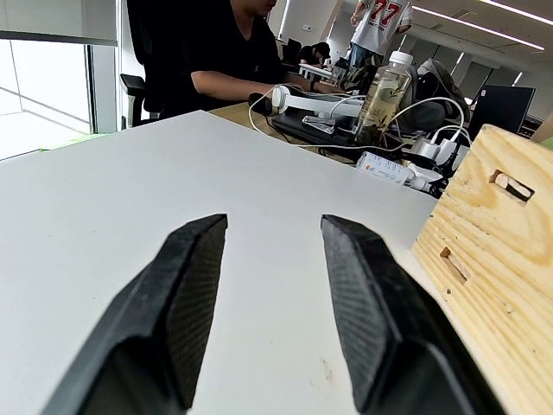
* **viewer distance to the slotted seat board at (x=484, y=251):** 23 centimetres
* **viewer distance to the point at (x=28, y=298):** 15 centimetres
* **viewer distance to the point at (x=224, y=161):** 39 centimetres
